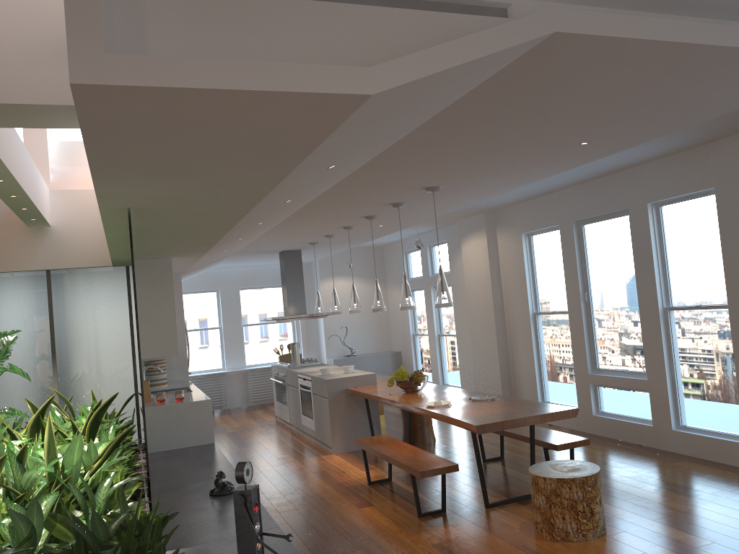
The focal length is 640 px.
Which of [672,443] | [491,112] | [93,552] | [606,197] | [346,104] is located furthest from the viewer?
[606,197]

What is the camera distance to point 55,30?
276 cm

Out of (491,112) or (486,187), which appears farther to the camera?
(486,187)

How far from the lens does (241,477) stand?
9.60 feet

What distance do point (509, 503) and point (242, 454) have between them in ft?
12.1

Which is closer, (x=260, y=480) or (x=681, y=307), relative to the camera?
(x=681, y=307)

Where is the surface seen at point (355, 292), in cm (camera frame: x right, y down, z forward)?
(-16, 18, 724)

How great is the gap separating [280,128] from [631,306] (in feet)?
16.8

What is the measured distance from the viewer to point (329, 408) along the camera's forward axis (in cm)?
712

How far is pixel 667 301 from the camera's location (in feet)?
19.7

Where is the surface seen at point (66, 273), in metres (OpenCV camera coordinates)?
(-3.17, -0.04, 6.68)

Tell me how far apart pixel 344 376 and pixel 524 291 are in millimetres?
2523

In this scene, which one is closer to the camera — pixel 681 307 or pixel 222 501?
pixel 222 501

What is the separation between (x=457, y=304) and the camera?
963cm

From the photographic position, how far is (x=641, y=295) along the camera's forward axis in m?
6.17

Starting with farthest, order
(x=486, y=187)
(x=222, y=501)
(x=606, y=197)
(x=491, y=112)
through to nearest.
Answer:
1. (x=606, y=197)
2. (x=486, y=187)
3. (x=222, y=501)
4. (x=491, y=112)

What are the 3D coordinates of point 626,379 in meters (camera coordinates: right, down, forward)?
(2.59, 1.03, 6.44)

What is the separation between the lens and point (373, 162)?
4.15 m

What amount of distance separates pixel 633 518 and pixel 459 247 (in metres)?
5.51

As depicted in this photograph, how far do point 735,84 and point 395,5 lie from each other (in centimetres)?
191

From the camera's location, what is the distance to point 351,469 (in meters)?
6.35

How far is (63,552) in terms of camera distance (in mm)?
2795

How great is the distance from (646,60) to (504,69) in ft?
2.00
